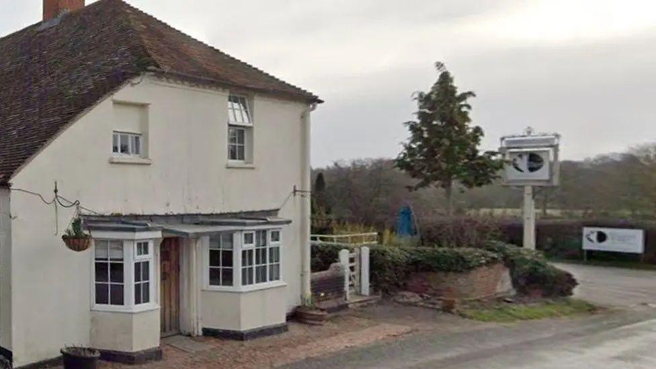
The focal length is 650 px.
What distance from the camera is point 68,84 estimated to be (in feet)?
47.5

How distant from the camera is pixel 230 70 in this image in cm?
1658

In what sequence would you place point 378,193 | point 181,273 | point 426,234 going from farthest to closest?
point 378,193 → point 426,234 → point 181,273

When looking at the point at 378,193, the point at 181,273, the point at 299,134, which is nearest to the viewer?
the point at 181,273

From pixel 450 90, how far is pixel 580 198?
20062 mm

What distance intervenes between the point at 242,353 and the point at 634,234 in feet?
95.1

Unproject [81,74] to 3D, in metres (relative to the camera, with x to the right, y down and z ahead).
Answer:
(-5.55, -2.47, 14.57)

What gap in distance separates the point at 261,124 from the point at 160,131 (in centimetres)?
305

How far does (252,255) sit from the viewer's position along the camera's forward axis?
15273mm

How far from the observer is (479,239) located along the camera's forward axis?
73.6 feet

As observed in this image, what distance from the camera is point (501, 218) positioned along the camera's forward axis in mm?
39969

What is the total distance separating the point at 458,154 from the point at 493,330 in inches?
329

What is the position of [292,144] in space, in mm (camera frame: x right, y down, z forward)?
(-953, -1090, 17484)

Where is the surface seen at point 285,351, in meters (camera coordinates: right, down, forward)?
(-0.92, 3.65, 14.10)

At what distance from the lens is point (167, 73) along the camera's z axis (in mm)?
14039

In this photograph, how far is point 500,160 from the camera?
2516 cm

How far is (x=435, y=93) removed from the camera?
2486cm

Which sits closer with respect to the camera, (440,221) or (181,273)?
(181,273)

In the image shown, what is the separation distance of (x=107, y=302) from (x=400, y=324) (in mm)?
7957

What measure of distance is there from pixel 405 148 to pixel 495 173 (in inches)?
141

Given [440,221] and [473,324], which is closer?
[473,324]

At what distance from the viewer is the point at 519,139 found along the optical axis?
1019 inches

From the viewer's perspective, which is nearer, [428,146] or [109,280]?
[109,280]
